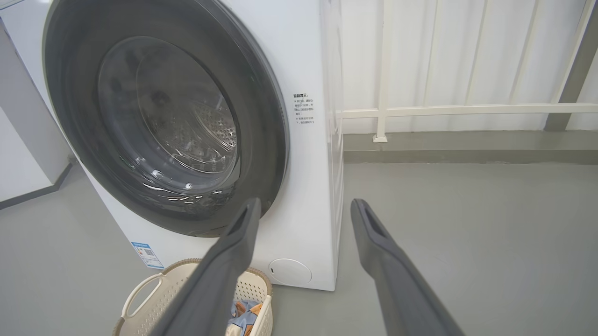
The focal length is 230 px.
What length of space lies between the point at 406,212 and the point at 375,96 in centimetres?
54.0

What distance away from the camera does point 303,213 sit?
444 millimetres

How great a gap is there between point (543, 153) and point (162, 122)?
1352 millimetres

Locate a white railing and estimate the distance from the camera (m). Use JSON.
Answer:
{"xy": [467, 110], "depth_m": 0.983}

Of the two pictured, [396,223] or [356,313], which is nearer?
[356,313]

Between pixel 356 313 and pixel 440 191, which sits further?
pixel 440 191

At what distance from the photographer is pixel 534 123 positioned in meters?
1.007

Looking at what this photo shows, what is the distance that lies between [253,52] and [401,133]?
104.2 centimetres

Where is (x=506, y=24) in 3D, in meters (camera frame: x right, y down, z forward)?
(0.795, -0.548, 0.817)

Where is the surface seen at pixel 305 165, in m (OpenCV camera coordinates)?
(0.015, -0.006, 0.391)

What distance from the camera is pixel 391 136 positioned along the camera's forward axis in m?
1.136

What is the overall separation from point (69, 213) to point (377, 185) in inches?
54.55

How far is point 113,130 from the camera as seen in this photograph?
1.505ft

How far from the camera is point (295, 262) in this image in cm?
52.1

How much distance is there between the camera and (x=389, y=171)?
1.018 m

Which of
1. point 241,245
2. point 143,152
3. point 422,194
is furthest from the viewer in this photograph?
point 422,194

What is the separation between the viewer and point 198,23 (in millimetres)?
294

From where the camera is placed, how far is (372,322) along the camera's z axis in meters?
0.496
